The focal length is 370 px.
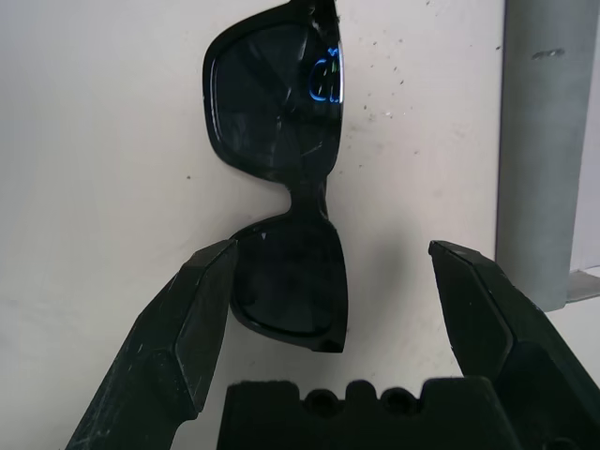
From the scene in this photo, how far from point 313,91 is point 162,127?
58mm

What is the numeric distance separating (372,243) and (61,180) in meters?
0.128

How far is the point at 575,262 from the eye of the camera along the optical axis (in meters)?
0.198

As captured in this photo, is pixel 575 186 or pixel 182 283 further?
pixel 575 186

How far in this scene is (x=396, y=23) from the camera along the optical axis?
14.5 centimetres

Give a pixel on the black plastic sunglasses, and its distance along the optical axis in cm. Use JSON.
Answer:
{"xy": [282, 179], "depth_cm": 14.5}

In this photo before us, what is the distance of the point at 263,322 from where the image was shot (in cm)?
16.0

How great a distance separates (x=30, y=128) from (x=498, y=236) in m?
0.204

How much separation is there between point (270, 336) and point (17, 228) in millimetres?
106

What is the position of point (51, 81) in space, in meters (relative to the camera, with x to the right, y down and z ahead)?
(-0.083, -0.048, 0.123)

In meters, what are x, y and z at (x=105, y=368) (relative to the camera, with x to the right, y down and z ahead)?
(-0.082, 0.062, 0.157)

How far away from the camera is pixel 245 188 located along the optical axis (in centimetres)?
14.9

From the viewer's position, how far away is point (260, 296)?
0.513ft

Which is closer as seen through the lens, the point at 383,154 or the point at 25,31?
the point at 25,31

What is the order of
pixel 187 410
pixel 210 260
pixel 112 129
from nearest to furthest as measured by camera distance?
1. pixel 187 410
2. pixel 210 260
3. pixel 112 129

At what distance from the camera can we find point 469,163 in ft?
0.555

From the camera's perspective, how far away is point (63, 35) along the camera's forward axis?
0.121 meters

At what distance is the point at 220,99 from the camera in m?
0.137
